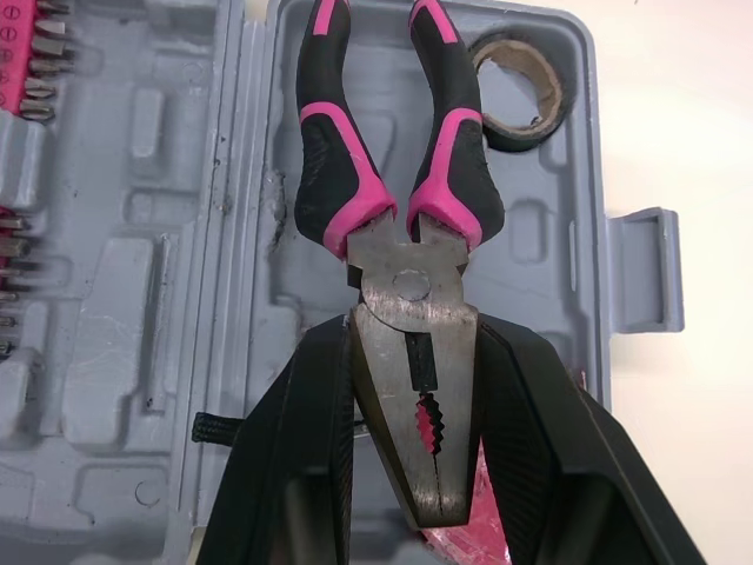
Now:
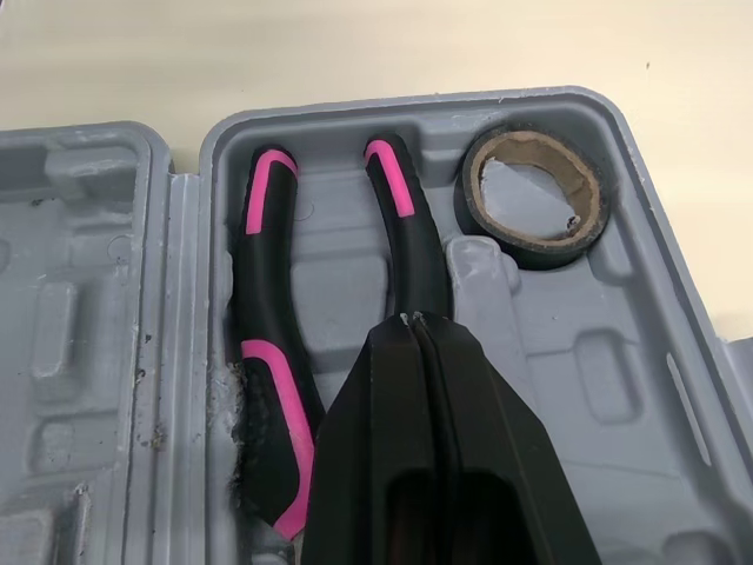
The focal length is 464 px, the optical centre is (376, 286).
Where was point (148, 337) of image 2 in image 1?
[223, 139]
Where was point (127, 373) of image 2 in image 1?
[208, 160]
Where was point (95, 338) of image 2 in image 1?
[176, 136]
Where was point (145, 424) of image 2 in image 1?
[218, 195]
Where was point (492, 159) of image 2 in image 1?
[489, 59]
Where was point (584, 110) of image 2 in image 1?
[567, 33]
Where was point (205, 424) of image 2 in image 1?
[258, 203]
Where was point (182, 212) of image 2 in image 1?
[251, 51]
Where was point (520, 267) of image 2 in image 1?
[490, 146]
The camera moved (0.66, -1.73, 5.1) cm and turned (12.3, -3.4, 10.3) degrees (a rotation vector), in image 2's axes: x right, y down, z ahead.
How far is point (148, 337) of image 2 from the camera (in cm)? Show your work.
In image 1: (223, 139)
Lens distortion: small
With the camera's turn undone = (223, 139) rotated by (-12.3, 3.4, -10.3) degrees = (244, 270)
Shift in x = 244 - 148 = 96 px
Pixels from centre = 244 - 376 = -132 px
Depth = (focal length · move right - pixels from centre · move ahead) / shift = (464 · 0.66 - (-132) · 5.1) / 96 = (306.24 - (-673.2)) / 96 = 979.44 / 96 = 10.2 cm
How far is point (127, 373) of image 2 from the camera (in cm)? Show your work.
In image 1: (208, 160)
Lens distortion: small
With the camera's turn undone = (208, 160) rotated by (-12.3, 3.4, -10.3) degrees = (232, 291)
Shift in x = 232 - 127 = 105 px
Pixels from centre = 232 - 376 = -144 px
Depth = (focal length · move right - pixels from centre · move ahead) / shift = (464 · 0.66 - (-144) · 5.1) / 105 = (306.24 - (-734.4)) / 105 = 1040.64 / 105 = 9.9 cm
